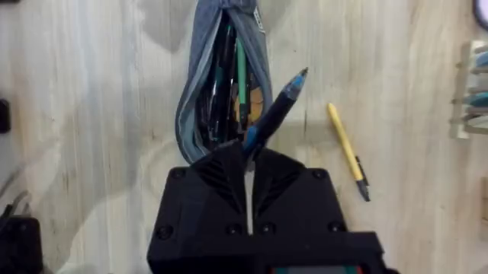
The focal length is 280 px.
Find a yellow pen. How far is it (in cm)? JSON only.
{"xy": [347, 149], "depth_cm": 37.4}
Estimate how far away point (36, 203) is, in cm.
39.5
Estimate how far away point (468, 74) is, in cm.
35.7
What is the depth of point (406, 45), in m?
0.369
